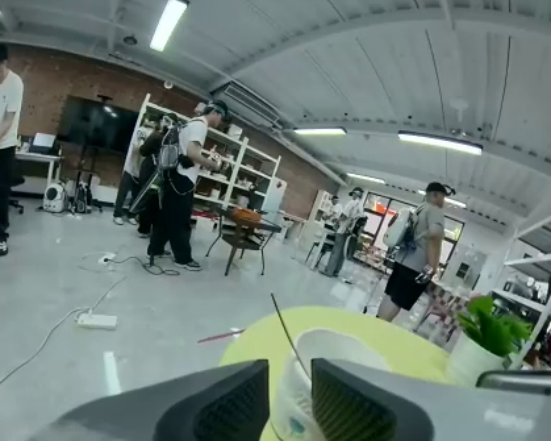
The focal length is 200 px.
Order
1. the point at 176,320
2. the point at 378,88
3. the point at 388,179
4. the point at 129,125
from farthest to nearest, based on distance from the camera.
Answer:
the point at 388,179 > the point at 129,125 > the point at 378,88 > the point at 176,320

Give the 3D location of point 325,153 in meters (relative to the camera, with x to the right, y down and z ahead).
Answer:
(1.358, -1.885, 5.403)

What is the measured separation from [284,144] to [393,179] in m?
2.775

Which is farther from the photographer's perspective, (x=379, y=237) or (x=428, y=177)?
(x=379, y=237)

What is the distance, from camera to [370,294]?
3065mm

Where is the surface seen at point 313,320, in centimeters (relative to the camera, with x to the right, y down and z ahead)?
(8.6, 22.4, 40.4)

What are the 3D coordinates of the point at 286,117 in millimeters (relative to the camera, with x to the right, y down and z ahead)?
(210, -2218, 4158)

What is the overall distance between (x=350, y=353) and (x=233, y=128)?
427.2 centimetres

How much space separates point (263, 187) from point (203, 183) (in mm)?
1355

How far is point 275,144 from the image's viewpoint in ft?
16.013

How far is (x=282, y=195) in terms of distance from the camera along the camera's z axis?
4.920 meters

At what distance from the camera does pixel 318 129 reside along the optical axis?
11.407 ft

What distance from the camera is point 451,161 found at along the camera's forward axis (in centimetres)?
285.5

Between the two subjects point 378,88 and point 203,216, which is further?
point 203,216

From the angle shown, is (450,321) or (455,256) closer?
(450,321)

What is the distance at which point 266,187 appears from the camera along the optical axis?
181.20 inches

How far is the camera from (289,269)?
3019 millimetres

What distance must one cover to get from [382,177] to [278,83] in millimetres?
3154

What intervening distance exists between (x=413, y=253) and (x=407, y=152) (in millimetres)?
2736

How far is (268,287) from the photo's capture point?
212.2 cm

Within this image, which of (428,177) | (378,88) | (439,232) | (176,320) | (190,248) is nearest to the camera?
(176,320)

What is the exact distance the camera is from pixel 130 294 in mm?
1184

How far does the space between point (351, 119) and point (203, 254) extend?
3.376m
